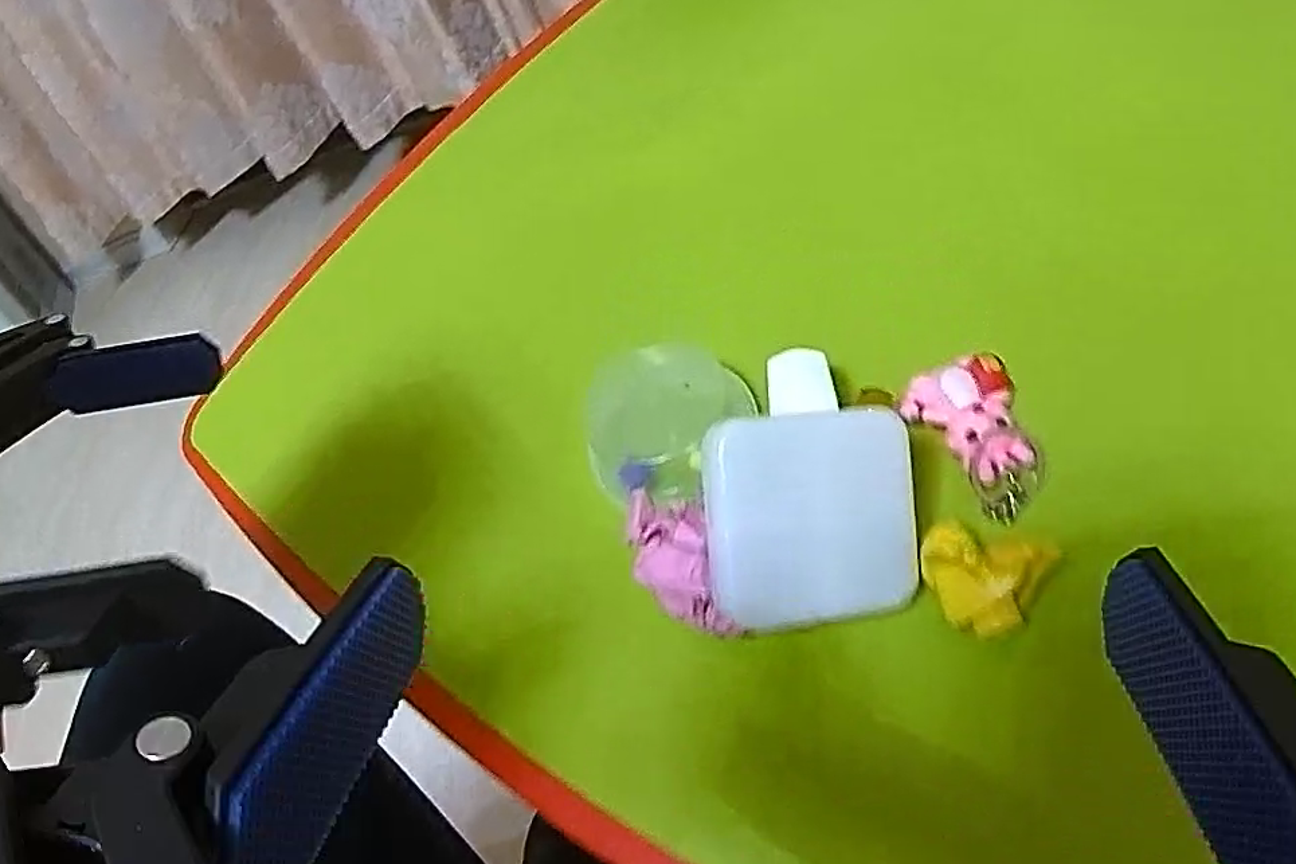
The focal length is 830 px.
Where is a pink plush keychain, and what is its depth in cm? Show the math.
Location: (962, 399)
Edge pixels: (935, 370), (1036, 487)
Size in the image = √((1036 − 935)² + (487 − 370)²) = 155 px
Real size ≈ 4.8 cm
Distance = focal length × real size / size in the image = 830 × 4.8 / 155 = 25.7 cm
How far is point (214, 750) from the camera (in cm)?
6.4
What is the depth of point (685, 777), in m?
0.206
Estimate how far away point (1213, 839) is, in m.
0.070
